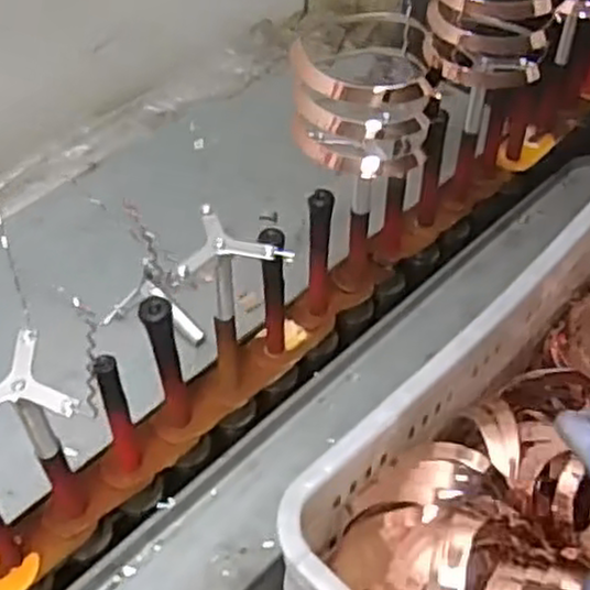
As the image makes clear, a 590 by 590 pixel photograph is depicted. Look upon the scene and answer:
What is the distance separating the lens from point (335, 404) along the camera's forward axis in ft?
2.33

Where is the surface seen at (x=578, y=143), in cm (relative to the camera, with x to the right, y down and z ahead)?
(35.6, -19.0, 98.2)

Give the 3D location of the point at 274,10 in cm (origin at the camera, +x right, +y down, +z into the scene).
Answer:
(-2.6, -36.6, 101.8)

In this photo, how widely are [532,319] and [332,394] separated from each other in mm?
191

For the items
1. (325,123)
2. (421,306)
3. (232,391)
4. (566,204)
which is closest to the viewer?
(325,123)

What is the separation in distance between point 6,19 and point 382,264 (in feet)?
1.48

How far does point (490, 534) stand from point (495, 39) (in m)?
0.40

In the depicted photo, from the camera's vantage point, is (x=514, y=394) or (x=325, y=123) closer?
(x=325, y=123)

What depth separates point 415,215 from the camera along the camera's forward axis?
32.06 inches

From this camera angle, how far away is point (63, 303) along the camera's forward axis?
770 mm

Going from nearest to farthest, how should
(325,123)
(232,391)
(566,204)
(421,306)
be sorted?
(325,123)
(232,391)
(421,306)
(566,204)

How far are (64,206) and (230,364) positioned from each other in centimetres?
26.8

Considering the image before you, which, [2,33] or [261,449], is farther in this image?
[2,33]

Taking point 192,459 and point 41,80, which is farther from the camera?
point 41,80

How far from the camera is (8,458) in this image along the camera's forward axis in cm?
66.7

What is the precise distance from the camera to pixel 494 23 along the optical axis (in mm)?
663

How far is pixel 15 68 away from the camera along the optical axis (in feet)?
2.75

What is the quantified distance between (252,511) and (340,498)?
7.9 centimetres

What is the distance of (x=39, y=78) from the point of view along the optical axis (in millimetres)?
856

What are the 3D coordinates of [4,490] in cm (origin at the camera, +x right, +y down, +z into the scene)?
(-22.5, 15.2, 65.1)

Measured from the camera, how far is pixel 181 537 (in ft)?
2.08

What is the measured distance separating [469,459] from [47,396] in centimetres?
30.5

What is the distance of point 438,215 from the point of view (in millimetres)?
815
